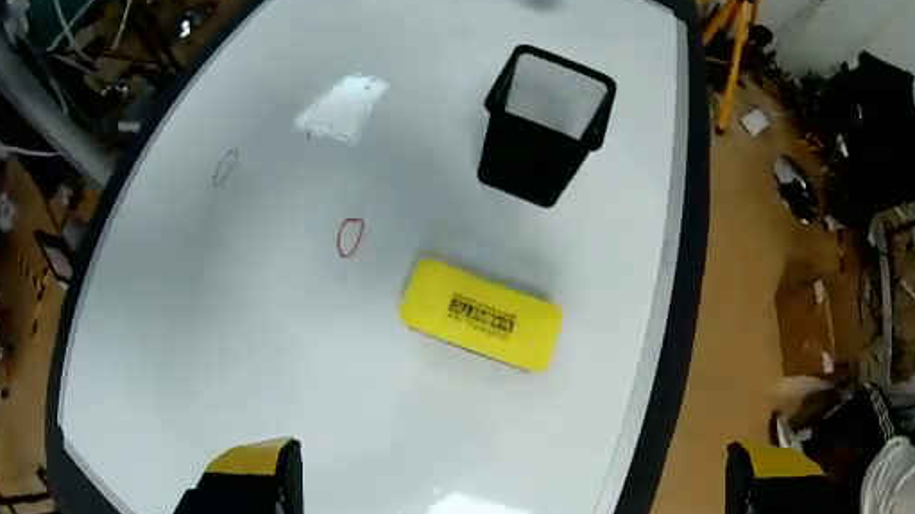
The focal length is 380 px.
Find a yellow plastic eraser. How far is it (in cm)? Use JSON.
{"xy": [452, 303], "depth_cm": 25.5}
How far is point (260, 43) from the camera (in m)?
0.31
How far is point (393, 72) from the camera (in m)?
0.33
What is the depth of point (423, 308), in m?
0.25
